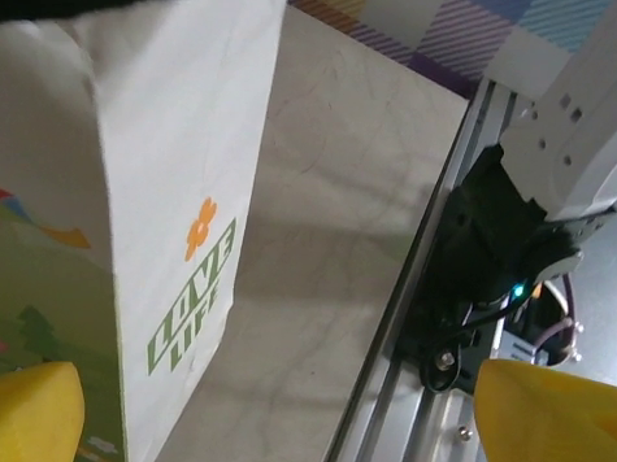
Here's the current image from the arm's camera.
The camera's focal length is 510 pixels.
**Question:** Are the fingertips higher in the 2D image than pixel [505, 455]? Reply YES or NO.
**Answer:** YES

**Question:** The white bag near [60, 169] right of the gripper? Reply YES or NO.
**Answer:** NO

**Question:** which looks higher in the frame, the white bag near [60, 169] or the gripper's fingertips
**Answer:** the white bag near [60, 169]

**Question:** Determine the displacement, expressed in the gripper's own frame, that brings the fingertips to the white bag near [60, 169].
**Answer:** 1.7 inches left, 1.2 inches up, 1.1 inches forward

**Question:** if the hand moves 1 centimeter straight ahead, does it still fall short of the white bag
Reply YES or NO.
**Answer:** YES

